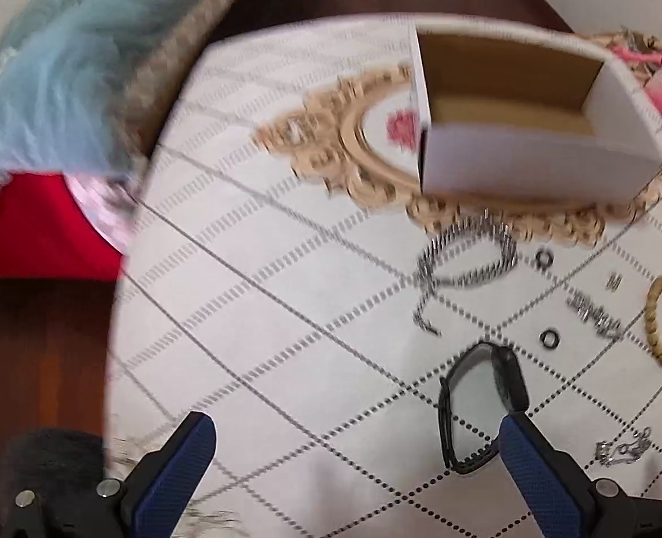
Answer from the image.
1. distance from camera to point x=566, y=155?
173 mm
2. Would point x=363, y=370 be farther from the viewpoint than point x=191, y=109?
No
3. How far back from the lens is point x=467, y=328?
202 mm
